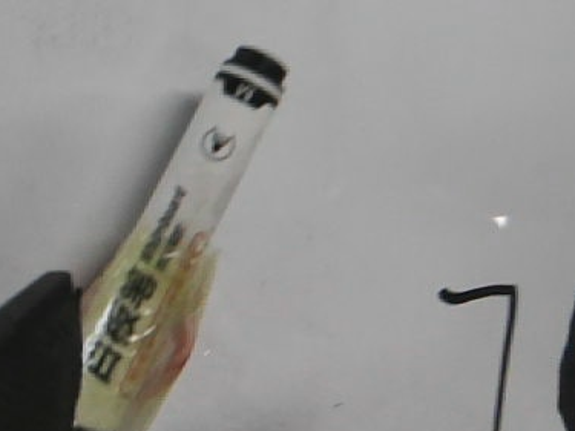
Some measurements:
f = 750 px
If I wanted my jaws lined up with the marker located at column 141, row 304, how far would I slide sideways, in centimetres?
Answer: Left by 3.7 centimetres
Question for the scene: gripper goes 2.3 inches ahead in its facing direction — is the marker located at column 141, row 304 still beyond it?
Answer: No
